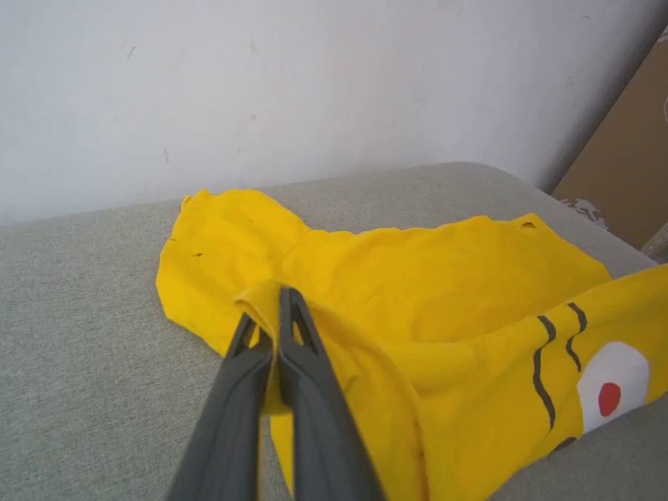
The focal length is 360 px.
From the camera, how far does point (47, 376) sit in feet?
0.66

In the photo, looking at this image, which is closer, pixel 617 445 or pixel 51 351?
pixel 51 351

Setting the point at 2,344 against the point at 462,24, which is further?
the point at 462,24

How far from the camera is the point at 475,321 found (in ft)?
1.04

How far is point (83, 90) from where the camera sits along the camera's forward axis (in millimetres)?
375

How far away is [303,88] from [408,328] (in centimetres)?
38.8

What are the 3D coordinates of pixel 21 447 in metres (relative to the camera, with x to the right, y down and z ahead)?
(-0.165, 0.105, 0.171)

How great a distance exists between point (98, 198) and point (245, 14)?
0.30 meters

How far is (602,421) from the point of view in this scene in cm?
26.0

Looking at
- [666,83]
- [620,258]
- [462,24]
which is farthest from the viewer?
[666,83]

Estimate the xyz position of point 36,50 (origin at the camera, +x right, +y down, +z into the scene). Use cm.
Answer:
(-30.1, -20.5, 32.8)

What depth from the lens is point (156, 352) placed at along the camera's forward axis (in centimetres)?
23.1

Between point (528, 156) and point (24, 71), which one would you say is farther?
point (528, 156)

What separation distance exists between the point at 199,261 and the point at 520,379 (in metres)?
0.24

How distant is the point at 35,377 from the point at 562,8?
3.069ft

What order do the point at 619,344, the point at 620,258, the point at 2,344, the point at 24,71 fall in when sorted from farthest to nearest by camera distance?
the point at 620,258
the point at 24,71
the point at 619,344
the point at 2,344

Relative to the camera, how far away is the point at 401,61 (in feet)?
1.92

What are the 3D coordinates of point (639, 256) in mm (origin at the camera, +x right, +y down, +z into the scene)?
(393, 7, 511)

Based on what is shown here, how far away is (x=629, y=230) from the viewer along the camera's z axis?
0.95 metres

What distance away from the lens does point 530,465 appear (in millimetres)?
247

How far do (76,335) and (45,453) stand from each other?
0.08 m

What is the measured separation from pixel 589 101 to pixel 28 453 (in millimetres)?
1216

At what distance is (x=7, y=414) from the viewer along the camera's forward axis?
0.593 ft
